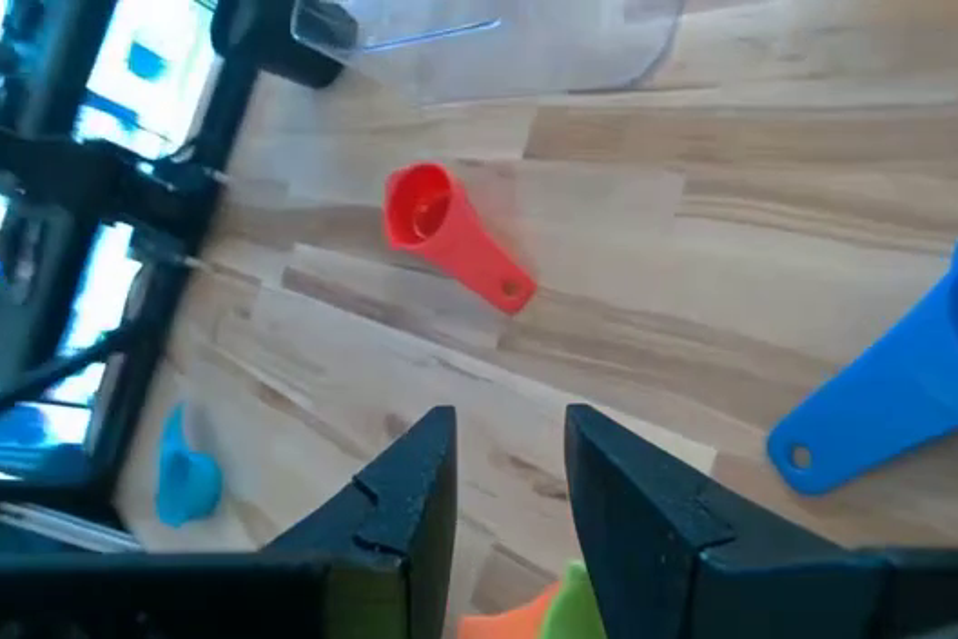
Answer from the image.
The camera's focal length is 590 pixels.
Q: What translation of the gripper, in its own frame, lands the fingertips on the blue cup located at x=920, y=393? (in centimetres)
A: 15.1 cm right, 3.7 cm down, 8.8 cm forward.
